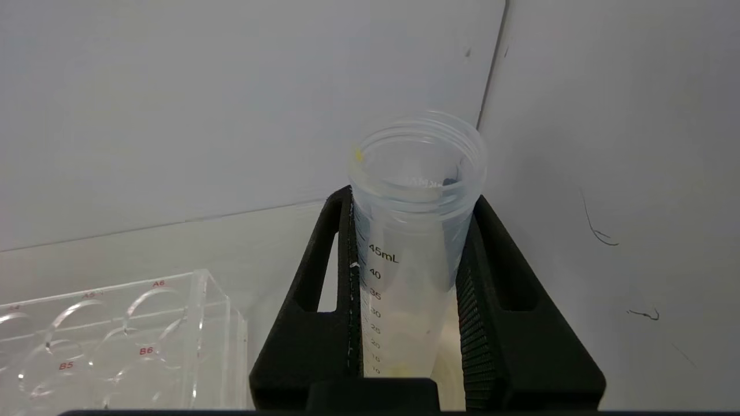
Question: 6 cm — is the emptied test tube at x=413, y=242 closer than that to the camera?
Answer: No

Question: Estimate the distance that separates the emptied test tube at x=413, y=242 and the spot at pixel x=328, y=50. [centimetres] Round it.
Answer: About 17 cm

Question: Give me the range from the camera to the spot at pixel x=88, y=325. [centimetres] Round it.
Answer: About 20 cm

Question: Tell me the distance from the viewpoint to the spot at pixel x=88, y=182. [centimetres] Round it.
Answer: About 27 cm

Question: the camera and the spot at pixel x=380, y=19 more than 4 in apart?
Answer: Yes

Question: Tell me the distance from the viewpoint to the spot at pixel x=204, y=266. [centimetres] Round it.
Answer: About 29 cm

